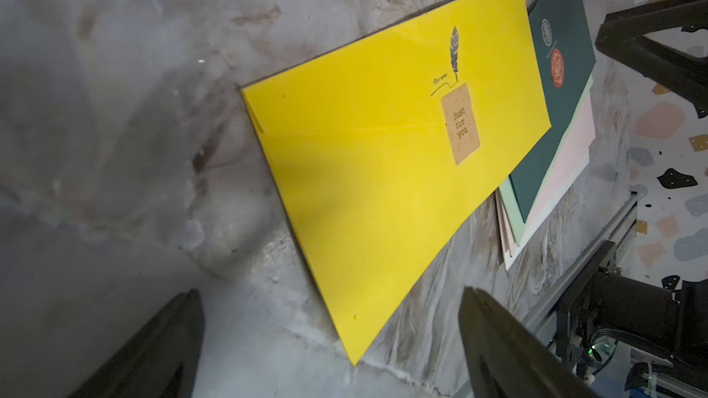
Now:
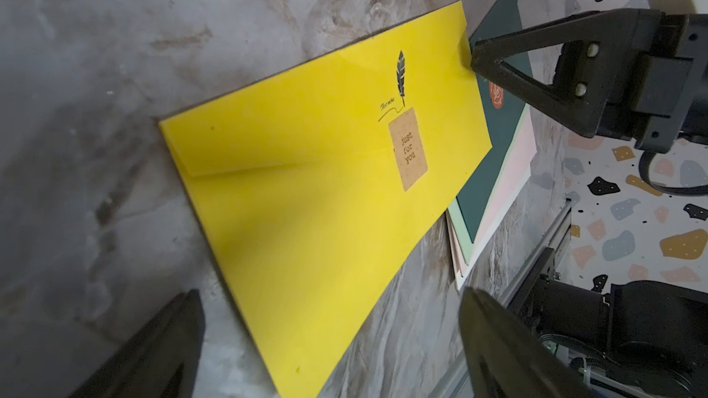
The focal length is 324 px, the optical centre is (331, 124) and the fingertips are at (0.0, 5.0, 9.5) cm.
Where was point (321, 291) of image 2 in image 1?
[375, 251]
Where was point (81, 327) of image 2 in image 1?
[182, 254]
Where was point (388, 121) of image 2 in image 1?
[441, 95]
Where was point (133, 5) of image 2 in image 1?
out of view
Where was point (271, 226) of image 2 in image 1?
[332, 188]
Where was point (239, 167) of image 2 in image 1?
[305, 132]
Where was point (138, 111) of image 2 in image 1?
[223, 78]
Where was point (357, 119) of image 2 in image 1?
[410, 92]
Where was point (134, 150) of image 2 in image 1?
[220, 110]
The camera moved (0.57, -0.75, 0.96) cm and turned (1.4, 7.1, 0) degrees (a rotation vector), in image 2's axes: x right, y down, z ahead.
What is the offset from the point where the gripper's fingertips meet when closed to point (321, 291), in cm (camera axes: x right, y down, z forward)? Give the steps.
In image 1: (375, 251)
Lens distortion: small, but non-square pixels can throw off triangulation
Depth by eye ≈ 13.2 cm
Right of the camera ≈ -0.4 cm
Down from the camera ≈ 6.4 cm
From the fingertips = (right, down, depth) - fingertips = (-0.4, 6.4, 13.2) - (0.0, 5.0, 9.5) = (-0.4, 1.4, 3.7) cm
Is that point where the fingertips would close? no
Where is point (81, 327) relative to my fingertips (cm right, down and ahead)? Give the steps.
In image 1: (182, 254)
Lens distortion: small
Corrected for the turn = (182, 254) rotated by (-1.4, -7.1, 0) degrees = (128, 273)
Shift in y = 273 - 327 = -54 px
Pixels from centre = 273 - 124 = 149 px
Depth = (focal length × move down - pixels from centre × move ahead) / shift = (324 × (-0.75) - 149 × 0.96) / (-54) = (-243 - 143.04) / (-54) = -386.04 / (-54) = 7.1 cm
Right of the camera ≈ -5.5 cm
Down from the camera ≈ 4.2 cm
From the fingertips = (right, down, depth) - fingertips = (-5.5, 4.2, 7.1) - (0.0, 5.0, 9.5) = (-5.5, -0.8, -2.4) cm
Is that point where the fingertips would close? no
